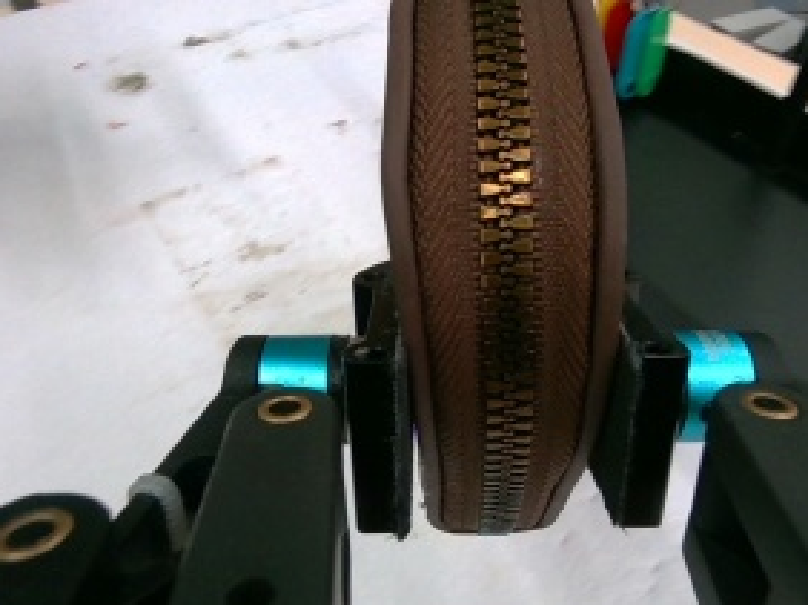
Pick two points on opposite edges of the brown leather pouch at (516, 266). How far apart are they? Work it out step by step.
True size ≈ 3.0 cm
Edge pixels: (393, 266), (623, 266)
Size in pixels = 623 - 393 = 230 px
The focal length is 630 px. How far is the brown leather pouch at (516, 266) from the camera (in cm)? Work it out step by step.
Distance from the camera = focal length * true size / size in pixels = 630 * 3.0 / 230 = 8.2 cm
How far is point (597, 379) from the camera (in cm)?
8.9
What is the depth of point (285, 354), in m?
0.09
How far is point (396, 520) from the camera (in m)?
0.09
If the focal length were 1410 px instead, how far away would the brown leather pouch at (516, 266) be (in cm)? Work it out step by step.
Distance from the camera = focal length * true size / size in pixels = 1410 * 3.0 / 230 = 18.4 cm
